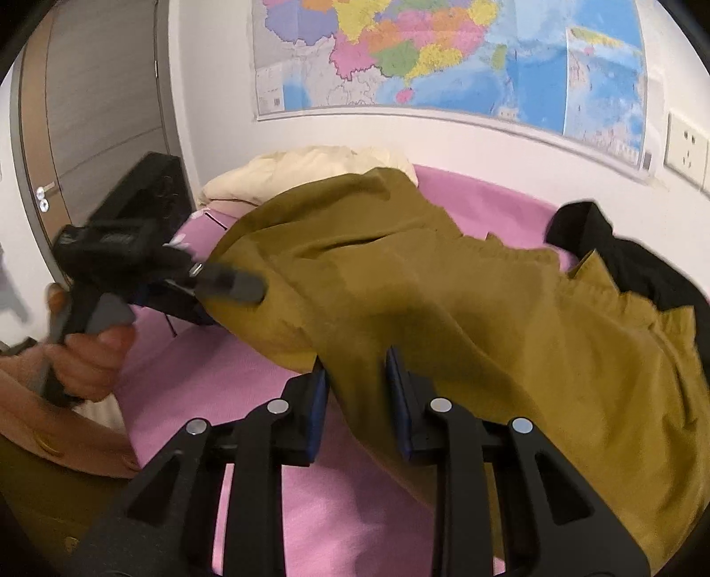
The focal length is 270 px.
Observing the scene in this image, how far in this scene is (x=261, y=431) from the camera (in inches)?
2.51

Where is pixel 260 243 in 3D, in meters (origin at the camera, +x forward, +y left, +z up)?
(0.217, 0.077, 0.038)

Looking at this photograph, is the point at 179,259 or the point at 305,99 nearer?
the point at 179,259

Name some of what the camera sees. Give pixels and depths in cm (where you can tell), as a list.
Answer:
- cream pillow [311, 164]: 38.3 cm
- black cloth [621, 249]

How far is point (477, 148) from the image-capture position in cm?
37.9

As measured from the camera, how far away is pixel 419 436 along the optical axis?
68 millimetres

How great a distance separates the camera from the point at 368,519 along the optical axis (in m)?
0.12

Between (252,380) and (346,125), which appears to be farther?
(346,125)

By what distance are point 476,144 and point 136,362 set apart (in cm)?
54.3

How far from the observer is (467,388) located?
119mm

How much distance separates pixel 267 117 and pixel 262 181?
47.3 cm

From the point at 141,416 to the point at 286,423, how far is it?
0.599ft

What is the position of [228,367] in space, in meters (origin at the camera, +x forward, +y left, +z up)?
(0.203, 0.103, -0.065)

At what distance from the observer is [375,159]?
0.44 m

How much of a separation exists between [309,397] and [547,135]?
0.45m

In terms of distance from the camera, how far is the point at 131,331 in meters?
0.14

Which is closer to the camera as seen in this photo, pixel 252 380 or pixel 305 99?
pixel 252 380

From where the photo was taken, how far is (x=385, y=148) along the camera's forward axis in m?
0.49
